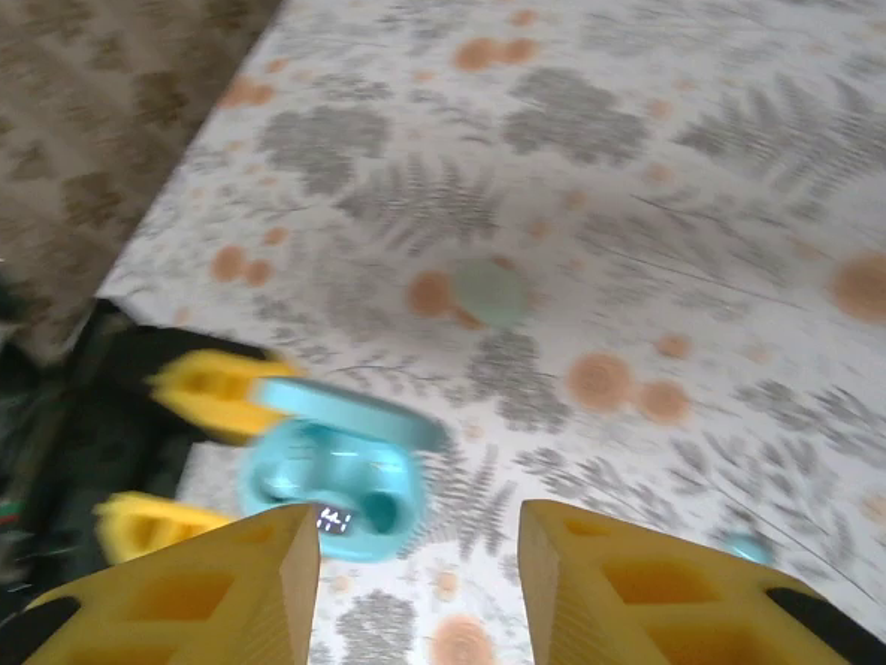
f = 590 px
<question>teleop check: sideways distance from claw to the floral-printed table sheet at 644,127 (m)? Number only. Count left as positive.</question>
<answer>-0.182</answer>
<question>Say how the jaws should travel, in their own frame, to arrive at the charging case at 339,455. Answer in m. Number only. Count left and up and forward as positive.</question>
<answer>(0.024, -0.051, 0.080)</answer>
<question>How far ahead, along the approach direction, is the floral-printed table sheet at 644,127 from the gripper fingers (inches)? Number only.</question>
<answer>15.5</answer>
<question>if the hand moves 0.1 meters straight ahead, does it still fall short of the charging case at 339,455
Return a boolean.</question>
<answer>False</answer>
